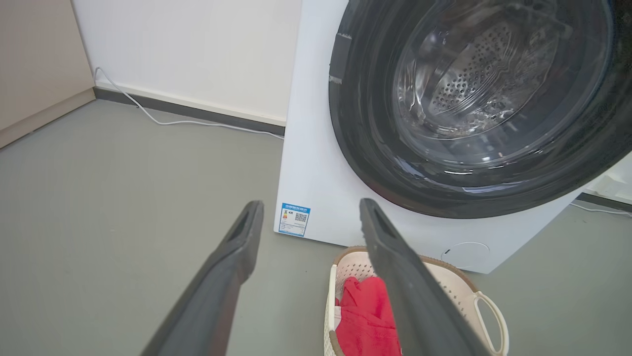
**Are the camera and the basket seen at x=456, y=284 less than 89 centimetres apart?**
yes

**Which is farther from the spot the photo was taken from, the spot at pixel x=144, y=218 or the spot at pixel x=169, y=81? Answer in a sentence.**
The more distant is the spot at pixel x=169, y=81.

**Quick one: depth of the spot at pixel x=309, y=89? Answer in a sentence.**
It's about 41.2 centimetres away.

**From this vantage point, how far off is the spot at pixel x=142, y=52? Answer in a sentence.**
I'd say 104.0 centimetres.

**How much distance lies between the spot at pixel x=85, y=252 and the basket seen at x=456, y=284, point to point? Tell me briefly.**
~82.6 centimetres

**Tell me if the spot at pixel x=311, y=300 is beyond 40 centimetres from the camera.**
yes

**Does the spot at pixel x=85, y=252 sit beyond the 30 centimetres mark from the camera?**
yes

